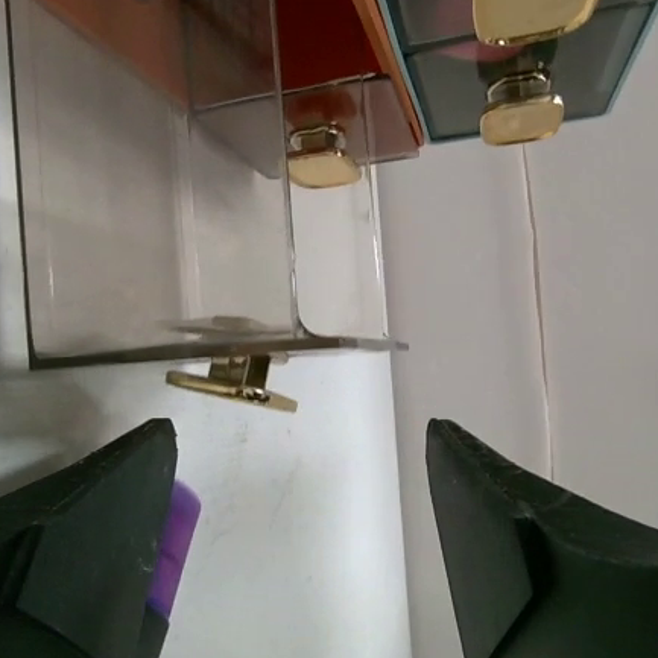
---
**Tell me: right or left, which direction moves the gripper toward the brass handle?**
right

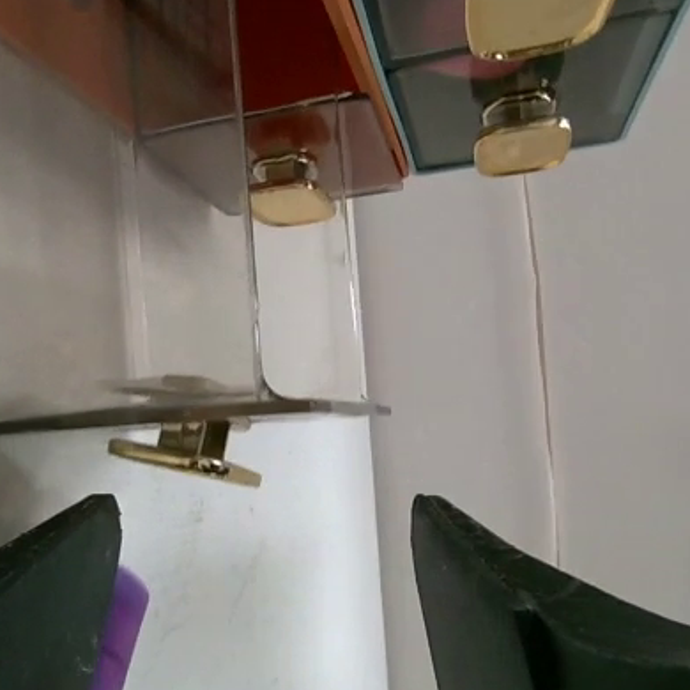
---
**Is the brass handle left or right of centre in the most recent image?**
right

